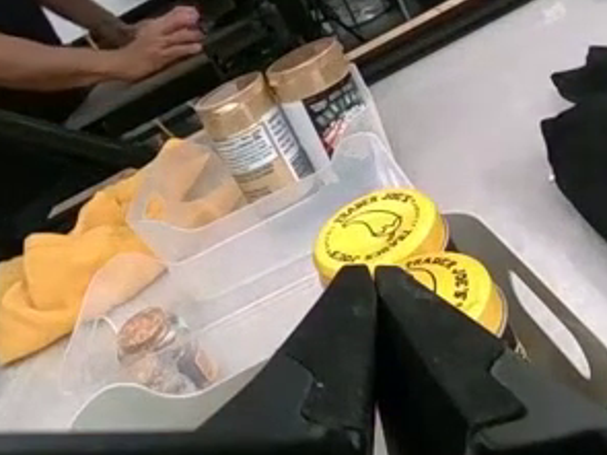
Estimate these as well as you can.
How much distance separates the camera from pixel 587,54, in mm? 501
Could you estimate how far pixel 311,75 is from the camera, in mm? 473
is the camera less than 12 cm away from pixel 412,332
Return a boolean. true
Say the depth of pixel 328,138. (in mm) 495
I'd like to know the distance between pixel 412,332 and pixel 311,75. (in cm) 41.0
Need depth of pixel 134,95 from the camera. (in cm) 103.7
